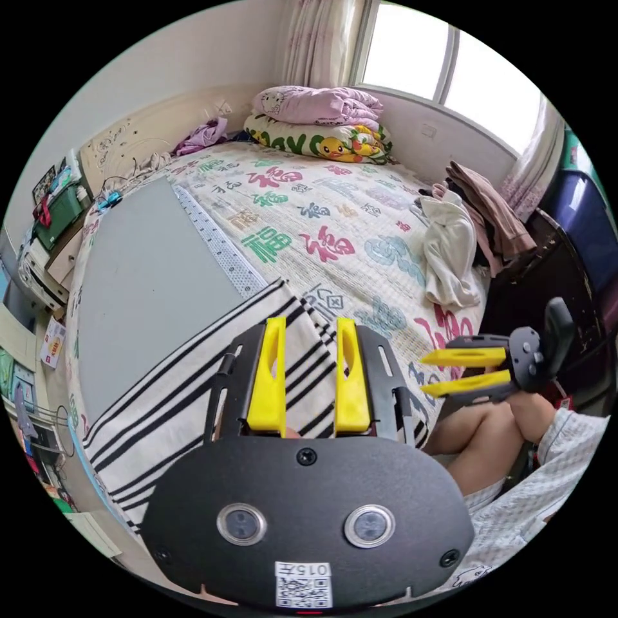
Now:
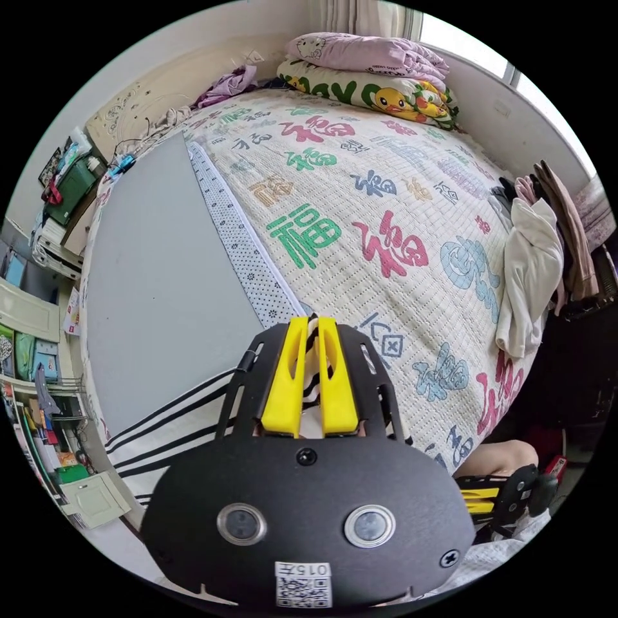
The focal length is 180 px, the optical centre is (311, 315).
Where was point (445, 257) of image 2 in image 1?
[368, 248]
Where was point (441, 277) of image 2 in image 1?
[366, 259]
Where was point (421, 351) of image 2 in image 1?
[359, 304]
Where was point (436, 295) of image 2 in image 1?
[362, 269]
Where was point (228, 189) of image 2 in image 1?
[211, 219]
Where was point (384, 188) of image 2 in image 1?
[321, 212]
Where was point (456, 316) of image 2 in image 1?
[382, 280]
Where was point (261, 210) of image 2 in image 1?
[236, 231]
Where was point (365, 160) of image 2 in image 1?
[309, 196]
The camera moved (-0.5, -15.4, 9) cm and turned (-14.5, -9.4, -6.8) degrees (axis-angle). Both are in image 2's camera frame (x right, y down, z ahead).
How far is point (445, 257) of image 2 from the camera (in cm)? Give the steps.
Match in image 1: (368, 248)
Lens distortion: too large to triangulate
Estimated depth ~ 28.0 cm
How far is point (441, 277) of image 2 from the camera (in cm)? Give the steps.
Match in image 1: (366, 259)
Lens distortion: too large to triangulate
Estimated depth ~ 27.1 cm
